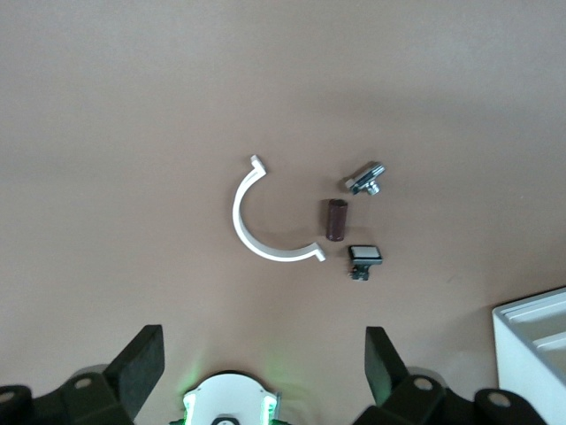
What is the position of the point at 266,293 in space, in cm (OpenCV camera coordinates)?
(-3.4, 13.6, 60.5)

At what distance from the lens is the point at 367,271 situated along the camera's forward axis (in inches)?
22.60

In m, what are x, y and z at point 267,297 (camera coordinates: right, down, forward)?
(-0.033, 0.145, 0.610)

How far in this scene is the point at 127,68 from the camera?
0.443 metres

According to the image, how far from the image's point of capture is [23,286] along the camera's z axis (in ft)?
1.894

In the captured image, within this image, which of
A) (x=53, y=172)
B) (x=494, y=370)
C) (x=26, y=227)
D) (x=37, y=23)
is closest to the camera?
(x=37, y=23)

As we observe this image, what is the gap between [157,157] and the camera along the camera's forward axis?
1.622ft

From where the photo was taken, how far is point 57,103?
45.6 cm

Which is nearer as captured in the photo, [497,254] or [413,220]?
[413,220]

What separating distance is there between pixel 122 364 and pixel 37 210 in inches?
20.57

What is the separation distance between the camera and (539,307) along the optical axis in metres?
0.615

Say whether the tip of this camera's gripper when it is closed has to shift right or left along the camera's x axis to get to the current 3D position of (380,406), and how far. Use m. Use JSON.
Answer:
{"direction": "right", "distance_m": 0.035}

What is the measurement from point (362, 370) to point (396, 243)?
300 millimetres

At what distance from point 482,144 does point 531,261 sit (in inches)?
10.06

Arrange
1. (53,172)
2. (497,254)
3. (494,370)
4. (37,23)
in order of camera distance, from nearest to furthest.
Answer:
(37,23) → (53,172) → (497,254) → (494,370)

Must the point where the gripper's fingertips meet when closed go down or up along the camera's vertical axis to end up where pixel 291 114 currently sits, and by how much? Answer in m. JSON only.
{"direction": "up", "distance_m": 0.204}

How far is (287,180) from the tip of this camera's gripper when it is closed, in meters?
0.373

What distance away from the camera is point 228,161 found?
19.74 inches

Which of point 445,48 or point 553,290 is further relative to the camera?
point 553,290

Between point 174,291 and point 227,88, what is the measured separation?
0.351m

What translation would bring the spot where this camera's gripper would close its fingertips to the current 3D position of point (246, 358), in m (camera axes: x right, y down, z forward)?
(-0.067, 0.215, 0.505)

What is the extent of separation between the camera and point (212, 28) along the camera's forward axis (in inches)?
16.85

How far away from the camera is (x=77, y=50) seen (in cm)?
43.1

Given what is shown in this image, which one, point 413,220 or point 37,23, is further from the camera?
point 413,220

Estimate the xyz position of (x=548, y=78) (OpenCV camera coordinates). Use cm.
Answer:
(36.5, -19.1, 47.2)

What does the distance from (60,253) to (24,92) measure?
0.815 ft

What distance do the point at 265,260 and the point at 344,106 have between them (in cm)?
27.4
